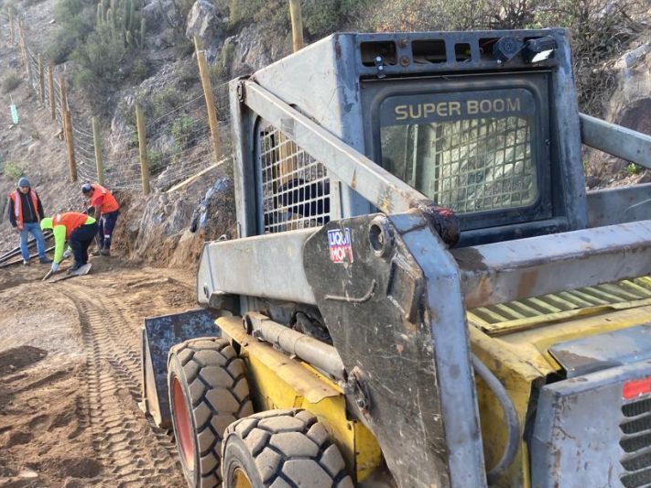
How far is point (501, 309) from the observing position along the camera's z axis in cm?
229

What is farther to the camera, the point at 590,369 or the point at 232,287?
the point at 232,287

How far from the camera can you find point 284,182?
308 centimetres

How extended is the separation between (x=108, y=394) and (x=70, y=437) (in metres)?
0.83

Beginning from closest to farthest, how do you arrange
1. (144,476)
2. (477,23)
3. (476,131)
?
1. (476,131)
2. (144,476)
3. (477,23)

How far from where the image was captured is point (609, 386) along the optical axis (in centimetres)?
175

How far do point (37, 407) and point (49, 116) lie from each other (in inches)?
765

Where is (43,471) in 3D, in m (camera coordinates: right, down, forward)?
(-1.81, 1.46, 4.08)

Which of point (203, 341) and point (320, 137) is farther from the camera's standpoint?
point (203, 341)

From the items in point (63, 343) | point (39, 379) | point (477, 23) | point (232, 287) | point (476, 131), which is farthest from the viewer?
point (477, 23)

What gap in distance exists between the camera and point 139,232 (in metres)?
12.1

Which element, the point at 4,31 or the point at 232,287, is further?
the point at 4,31

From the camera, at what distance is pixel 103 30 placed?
73.6ft

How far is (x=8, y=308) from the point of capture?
363 inches

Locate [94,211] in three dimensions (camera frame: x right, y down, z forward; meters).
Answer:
(-4.27, -0.61, 11.84)

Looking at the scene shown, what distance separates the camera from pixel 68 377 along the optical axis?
19.5ft

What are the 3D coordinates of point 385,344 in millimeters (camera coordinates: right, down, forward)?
(168, 281, 1819)

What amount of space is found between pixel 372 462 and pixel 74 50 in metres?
24.1

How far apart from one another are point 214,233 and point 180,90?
29.6ft

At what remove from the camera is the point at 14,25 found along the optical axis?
30473 millimetres

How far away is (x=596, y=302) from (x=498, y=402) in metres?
0.81

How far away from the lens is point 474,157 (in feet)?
9.31

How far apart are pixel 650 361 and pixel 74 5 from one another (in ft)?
96.4
